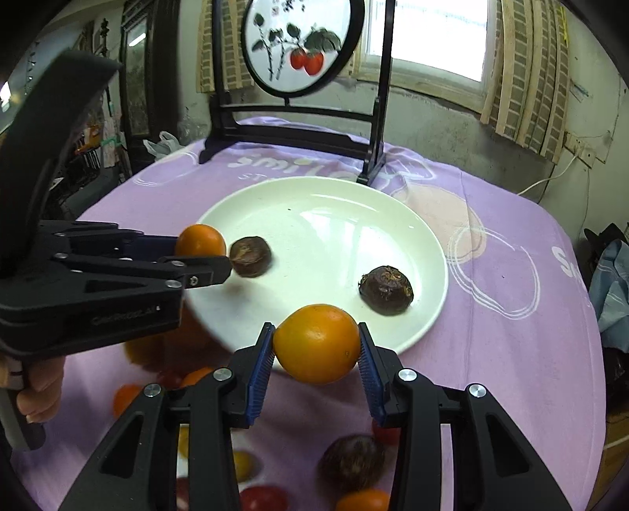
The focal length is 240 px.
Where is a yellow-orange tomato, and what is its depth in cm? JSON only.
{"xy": [317, 341], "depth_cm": 9.3}
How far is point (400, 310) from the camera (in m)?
0.190
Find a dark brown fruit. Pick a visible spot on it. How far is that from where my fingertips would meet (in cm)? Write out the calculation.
Where the fingertips would meet: pixel (318, 334), depth ≈ 12.9 cm
Dark brown fruit: pixel (385, 290), depth ≈ 18.9 cm
Forward = object depth - fingertip depth = 18.9 - 12.9 = 6.0 cm
Right of the fingertips ≈ 5.5 cm
Down from the fingertips ≈ -1.8 cm
Straight-line distance = √(forward² + right² + down²) = √(6.0² + 5.5² + (-1.8)²) = 8.3 cm
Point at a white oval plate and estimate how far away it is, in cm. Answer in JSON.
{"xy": [328, 231], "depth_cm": 27.2}
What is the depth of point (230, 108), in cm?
40.1
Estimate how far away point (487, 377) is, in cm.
15.6
